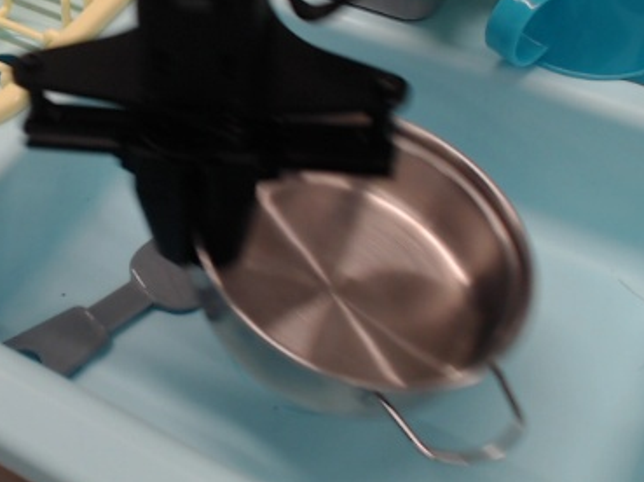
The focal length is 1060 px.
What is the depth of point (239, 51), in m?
0.25
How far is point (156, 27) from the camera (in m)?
0.25
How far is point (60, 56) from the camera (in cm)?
28.2
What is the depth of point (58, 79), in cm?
27.5
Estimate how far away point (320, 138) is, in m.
0.28
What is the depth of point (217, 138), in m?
0.28
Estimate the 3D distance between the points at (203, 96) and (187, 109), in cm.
0.5
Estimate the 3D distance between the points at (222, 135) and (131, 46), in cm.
3.4
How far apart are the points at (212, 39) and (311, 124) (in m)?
0.05
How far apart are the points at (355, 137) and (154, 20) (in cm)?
6.8
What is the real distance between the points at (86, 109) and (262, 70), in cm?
5.2
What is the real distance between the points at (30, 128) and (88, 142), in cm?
1.6
